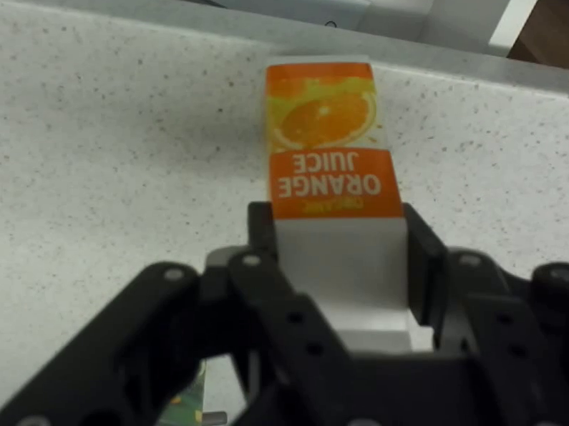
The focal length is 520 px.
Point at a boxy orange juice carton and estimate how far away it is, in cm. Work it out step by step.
Position in the image: (333, 191)
Edges: (273, 214), (399, 196)
Span in pixels = sqrt((399 - 273)^2 + (214 - 196)^2) = 127 px
Actual span ≈ 3.9 cm
Distance from the camera = focal length * actual span / span in pixels = 520 * 3.9 / 127 = 16.0 cm
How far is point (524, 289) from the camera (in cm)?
12.2
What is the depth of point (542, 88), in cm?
21.7
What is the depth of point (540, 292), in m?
0.12
